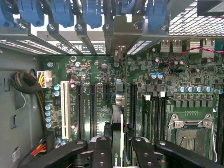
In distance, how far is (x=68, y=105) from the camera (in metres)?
0.206

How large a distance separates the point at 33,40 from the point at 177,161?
14.2 centimetres

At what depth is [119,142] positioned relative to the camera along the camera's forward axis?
0.121m

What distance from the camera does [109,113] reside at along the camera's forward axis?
21.6cm

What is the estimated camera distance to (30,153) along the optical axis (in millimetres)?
169

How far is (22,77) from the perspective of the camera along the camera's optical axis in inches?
5.95

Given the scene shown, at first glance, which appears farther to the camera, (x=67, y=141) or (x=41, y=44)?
(x=67, y=141)

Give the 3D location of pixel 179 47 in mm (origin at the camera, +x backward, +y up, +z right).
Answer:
(-196, 54, 97)

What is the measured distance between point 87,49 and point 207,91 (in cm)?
19.4

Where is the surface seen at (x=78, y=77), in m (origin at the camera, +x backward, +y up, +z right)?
(-0.210, 0.012, -0.050)

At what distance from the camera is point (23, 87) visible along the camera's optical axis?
0.148 metres

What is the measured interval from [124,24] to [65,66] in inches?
5.35

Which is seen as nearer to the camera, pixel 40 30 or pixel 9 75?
pixel 40 30

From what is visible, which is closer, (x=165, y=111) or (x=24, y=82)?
(x=24, y=82)

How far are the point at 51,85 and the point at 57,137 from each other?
0.081 meters

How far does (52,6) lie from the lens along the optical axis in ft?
0.270

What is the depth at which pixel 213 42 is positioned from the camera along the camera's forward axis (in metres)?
0.183
